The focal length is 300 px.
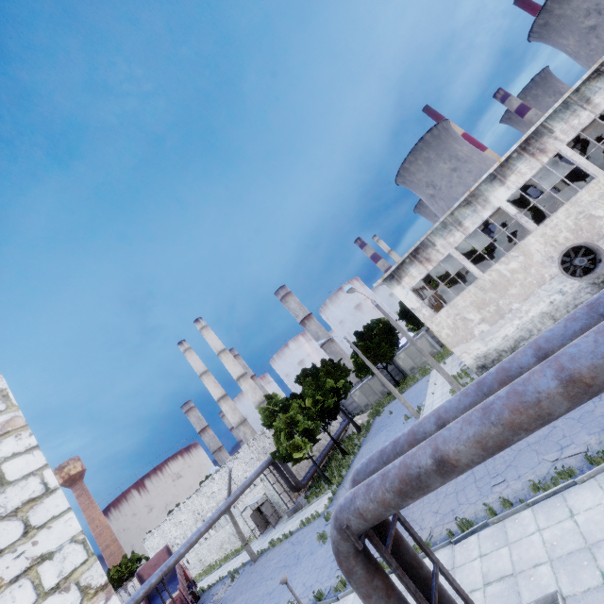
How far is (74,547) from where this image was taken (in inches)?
113

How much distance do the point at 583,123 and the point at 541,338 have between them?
2128cm

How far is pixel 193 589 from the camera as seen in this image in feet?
88.8

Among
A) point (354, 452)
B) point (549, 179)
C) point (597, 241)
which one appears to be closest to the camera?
point (597, 241)

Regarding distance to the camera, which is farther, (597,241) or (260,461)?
(260,461)

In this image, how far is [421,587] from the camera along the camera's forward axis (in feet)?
18.1

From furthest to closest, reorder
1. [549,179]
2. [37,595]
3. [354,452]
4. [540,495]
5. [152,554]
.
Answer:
[152,554], [354,452], [549,179], [540,495], [37,595]

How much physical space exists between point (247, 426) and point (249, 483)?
105 ft

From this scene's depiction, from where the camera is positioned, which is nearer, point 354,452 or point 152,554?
point 354,452

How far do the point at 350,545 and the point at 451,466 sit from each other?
2289mm

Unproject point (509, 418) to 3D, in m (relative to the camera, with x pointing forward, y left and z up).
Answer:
(3.78, -2.59, -1.46)

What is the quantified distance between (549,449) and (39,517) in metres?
14.4

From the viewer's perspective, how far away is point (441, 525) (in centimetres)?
1197

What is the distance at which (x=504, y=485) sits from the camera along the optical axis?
36.7ft

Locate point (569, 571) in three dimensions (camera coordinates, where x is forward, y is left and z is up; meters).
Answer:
(7.20, -6.38, -6.43)

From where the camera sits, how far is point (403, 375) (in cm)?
4594

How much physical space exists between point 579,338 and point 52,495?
606 centimetres

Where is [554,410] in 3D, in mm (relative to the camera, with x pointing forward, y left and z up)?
(3570, -2985, -1278)

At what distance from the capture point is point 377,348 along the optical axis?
135 feet

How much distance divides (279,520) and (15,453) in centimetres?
3485

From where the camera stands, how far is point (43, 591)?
257cm

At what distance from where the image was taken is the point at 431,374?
3434cm

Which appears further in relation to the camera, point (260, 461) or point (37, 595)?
point (260, 461)
